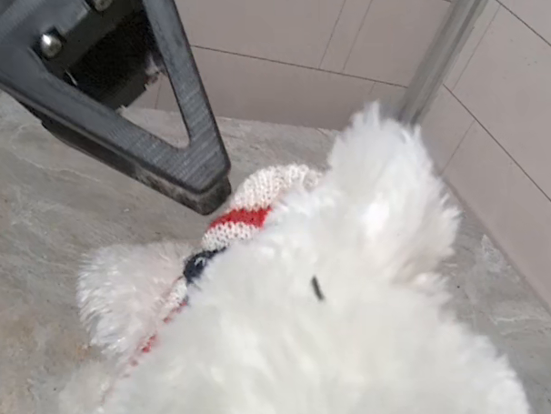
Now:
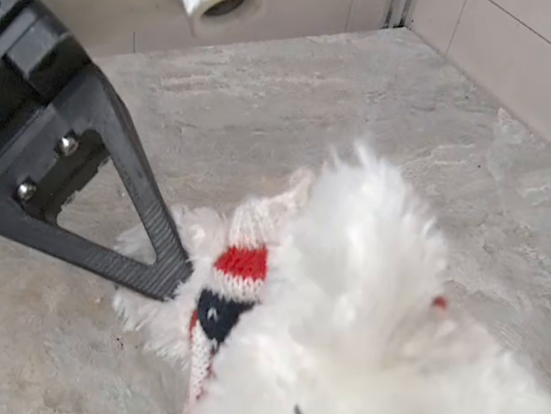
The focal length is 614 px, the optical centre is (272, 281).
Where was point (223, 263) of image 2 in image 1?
moved
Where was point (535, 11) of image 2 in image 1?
[530, 155]
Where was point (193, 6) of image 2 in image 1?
moved
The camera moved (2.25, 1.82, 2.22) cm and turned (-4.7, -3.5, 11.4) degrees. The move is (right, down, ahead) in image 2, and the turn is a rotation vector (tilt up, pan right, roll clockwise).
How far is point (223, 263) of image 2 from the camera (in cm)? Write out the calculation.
Match in image 1: it moved, so can't triangulate
Estimated depth ~ 18.9 cm
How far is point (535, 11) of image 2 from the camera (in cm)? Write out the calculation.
Match in image 1: (530, 155)
Lens distortion: small, but non-square pixels can throw off triangulation
Estimated depth ~ 69.5 cm
